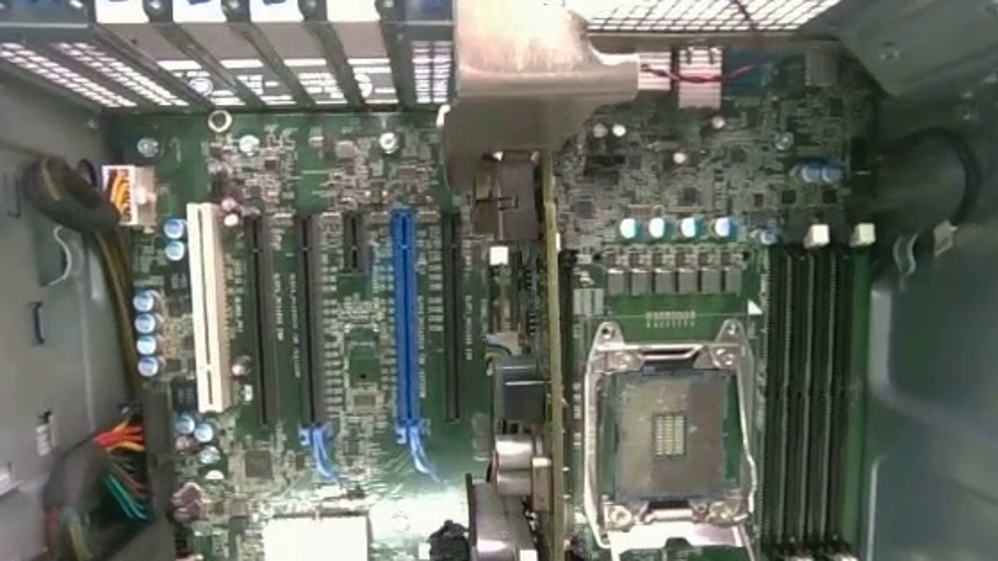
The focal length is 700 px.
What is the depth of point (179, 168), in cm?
29.1
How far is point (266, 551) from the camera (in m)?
0.31
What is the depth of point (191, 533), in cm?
30.8
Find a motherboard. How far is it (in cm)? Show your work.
Position in the image: (332, 316)
Edges: (139, 351), (862, 353)
Size in the image = √((862 - 139)² + (353 - 351)²) = 723 px
Real size ≈ 31.5 cm
Depth = focal length · real size / size in the image = 700 · 31.5 / 723 = 30.5 cm
